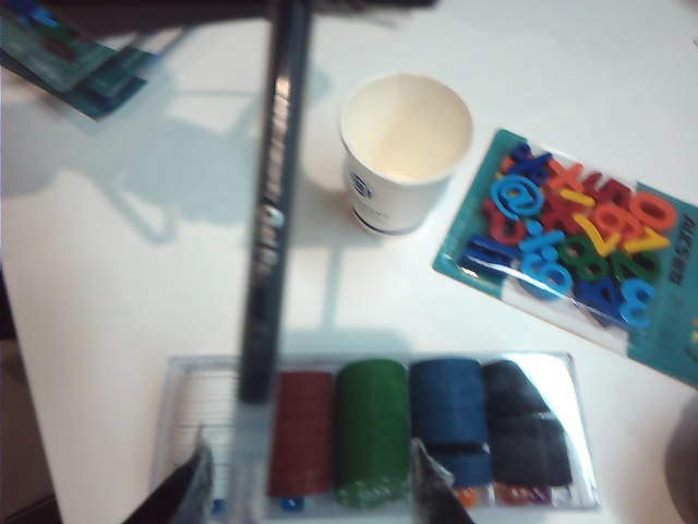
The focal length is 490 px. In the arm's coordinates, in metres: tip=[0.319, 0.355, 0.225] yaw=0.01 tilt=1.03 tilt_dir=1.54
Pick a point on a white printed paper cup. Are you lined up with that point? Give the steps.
White printed paper cup: pixel (406, 124)
Going straight down, the gripper lands at: (316, 492)
Error right in the image ≈ 0.043 m
Error up in the image ≈ 0.203 m
Image right, in the arm's axes = (cos(yaw), sin(yaw)) = (cos(0.01), sin(0.01)) = (1.000, 0.010)
Image up, in the arm's axes = (-sin(yaw), cos(yaw)) = (-0.010, 1.000)
Move = error right · image right + error up · image up = 0.043 · (1.000, 0.010) + 0.203 · (-0.010, 1.000) = (0.041, 0.203) m
Target = tip + move = (0.319, 0.355) + (0.041, 0.203) = (0.360, 0.558) m
Distance to move = √(0.041² + 0.203²) = 0.207 m
Lined up (within 0.02 m)? 0.207 ≥ 0.02, so no
